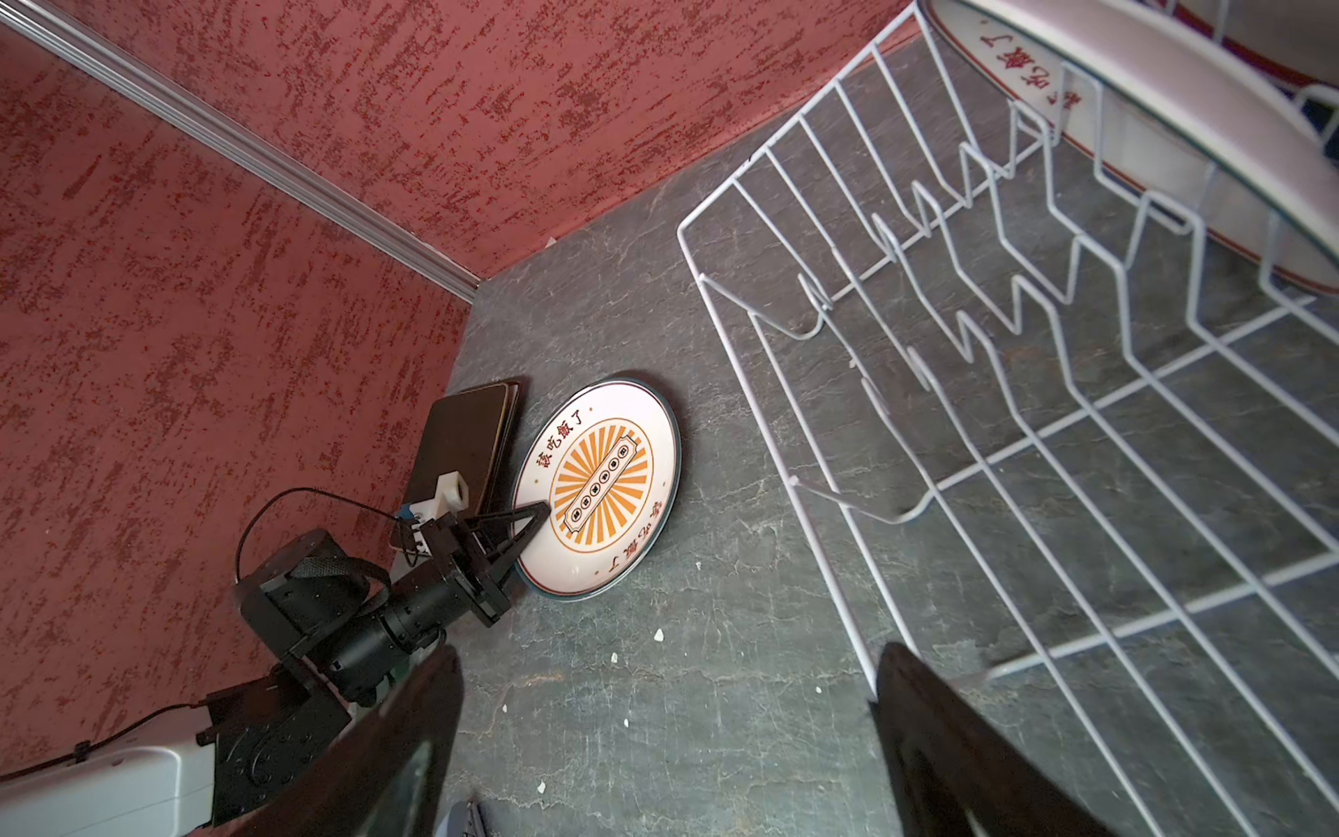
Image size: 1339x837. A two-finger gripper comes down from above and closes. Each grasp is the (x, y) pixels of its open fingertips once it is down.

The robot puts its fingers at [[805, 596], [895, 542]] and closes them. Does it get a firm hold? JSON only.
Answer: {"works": true}

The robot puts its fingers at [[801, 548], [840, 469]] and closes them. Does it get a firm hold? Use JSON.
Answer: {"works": true}

